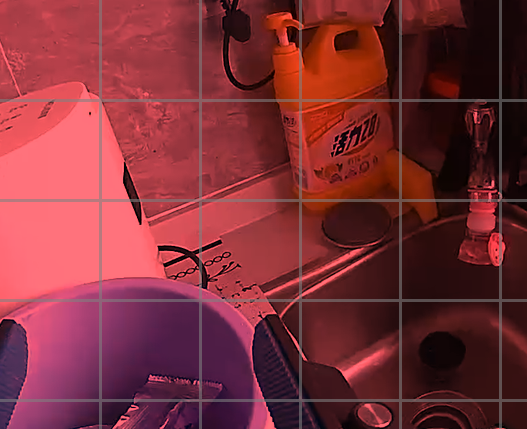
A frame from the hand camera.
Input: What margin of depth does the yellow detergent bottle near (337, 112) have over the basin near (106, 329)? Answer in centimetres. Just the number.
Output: 24.4
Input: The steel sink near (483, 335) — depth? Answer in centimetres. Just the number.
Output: 55.3
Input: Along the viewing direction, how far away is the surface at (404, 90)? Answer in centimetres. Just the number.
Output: 59.9
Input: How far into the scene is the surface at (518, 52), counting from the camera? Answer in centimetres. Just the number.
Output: 49.7
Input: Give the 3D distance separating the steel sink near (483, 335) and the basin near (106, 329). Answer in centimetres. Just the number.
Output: 48.1
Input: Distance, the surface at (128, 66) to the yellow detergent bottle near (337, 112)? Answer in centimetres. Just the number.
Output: 23.9
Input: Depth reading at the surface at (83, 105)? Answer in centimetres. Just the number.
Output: 31.3
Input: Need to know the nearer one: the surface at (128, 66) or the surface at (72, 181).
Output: surface at (72, 181)
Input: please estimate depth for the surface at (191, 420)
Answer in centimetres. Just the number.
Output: 27.8
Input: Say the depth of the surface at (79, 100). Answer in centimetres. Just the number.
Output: 31.8
